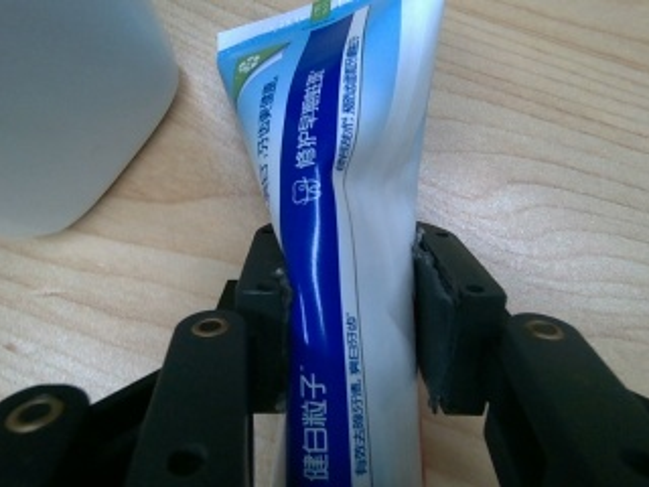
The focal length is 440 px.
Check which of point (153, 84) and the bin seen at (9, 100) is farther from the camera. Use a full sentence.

Of point (153, 84) and the bin seen at (9, 100), the more distant from the viewpoint is point (153, 84).

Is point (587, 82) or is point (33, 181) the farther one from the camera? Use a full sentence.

Comparing point (33, 181) and point (587, 82), the more distant object is point (587, 82).

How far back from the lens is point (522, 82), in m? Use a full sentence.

Point (522, 82) lies at roughly 0.126 metres from the camera.

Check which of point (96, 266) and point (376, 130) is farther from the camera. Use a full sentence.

Ranking point (96, 266) and point (376, 130) by depth, the farther comes out as point (96, 266).

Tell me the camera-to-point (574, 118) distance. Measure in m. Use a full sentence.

Point (574, 118) has a depth from the camera of 0.124 metres.

